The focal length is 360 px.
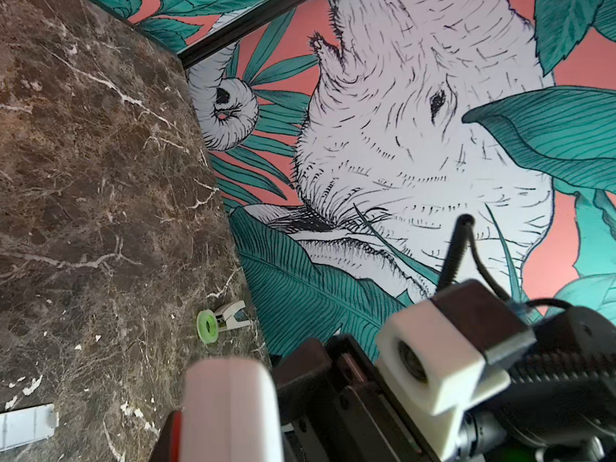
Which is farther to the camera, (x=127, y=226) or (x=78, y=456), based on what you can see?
(x=127, y=226)

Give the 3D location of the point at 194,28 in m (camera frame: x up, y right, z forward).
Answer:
(0.426, -0.255, 0.757)

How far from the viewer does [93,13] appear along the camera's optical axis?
1.601 feet

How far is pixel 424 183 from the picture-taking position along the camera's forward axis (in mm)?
807

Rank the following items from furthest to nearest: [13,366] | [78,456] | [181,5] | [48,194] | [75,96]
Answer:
[181,5] → [75,96] → [48,194] → [78,456] → [13,366]

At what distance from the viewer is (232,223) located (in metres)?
0.881

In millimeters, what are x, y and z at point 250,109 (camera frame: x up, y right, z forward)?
(274, -142, 845)

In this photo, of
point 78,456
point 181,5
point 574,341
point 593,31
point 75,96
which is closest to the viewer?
point 574,341

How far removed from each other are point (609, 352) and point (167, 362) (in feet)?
1.387

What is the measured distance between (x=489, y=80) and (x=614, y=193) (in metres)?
0.271

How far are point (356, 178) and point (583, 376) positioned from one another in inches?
25.13

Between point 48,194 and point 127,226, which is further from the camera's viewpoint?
point 127,226

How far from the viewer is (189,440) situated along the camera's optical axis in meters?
0.049

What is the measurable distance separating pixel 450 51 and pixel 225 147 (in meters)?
0.493

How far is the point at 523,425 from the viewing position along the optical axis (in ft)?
0.770

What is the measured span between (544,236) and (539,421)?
2.090 ft

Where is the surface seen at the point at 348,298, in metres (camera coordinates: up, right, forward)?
(-0.142, 0.080, 0.857)

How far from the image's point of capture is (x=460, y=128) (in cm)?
78.8

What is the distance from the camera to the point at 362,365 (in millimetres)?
227

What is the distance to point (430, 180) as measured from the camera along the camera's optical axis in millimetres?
805

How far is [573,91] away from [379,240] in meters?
0.396

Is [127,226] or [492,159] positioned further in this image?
[492,159]

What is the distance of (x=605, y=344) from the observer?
0.234m
